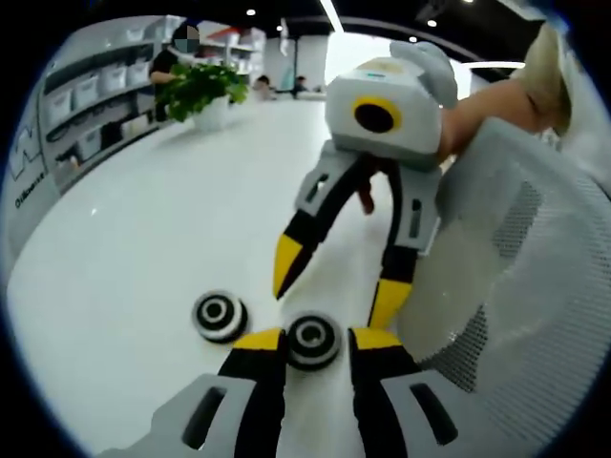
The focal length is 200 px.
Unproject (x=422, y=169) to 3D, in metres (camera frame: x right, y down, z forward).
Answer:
(0.080, -0.047, 0.126)

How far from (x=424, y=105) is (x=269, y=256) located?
18.4cm

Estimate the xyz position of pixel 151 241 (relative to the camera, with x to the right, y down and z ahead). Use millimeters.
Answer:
(-210, 10, 204)

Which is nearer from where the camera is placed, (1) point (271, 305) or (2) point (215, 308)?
(2) point (215, 308)

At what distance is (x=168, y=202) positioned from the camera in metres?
0.268

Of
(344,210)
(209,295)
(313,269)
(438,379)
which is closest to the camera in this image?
(438,379)

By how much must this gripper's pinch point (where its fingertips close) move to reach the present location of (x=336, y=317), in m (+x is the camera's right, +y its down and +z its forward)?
(0.017, 0.011, 0.042)

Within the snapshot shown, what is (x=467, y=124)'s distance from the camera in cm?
14.9

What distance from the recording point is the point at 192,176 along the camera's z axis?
1.106ft

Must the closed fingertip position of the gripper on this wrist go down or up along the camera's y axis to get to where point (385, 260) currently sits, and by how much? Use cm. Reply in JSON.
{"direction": "up", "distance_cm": 4.1}

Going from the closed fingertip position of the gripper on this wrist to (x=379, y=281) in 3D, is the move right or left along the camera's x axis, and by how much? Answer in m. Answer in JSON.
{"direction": "right", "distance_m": 0.040}

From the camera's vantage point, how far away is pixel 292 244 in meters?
0.147

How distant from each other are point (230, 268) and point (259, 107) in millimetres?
1298

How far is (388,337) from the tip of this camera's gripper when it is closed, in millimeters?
45

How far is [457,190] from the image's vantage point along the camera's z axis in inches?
6.79

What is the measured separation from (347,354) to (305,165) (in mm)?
330

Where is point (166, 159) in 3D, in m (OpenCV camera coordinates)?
(-0.399, -0.203, 0.422)

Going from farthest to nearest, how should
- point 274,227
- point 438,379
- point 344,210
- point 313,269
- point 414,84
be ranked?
point 344,210 > point 274,227 > point 313,269 > point 414,84 > point 438,379

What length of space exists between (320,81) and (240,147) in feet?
15.000

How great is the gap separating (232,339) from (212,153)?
45.2 cm

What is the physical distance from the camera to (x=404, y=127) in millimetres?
95

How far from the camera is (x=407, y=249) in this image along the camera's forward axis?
122 mm

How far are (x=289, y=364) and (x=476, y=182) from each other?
0.234 meters

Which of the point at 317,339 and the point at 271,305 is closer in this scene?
the point at 317,339

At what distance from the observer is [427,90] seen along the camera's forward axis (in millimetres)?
82

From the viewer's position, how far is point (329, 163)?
0.496ft

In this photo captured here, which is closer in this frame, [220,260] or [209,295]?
[209,295]
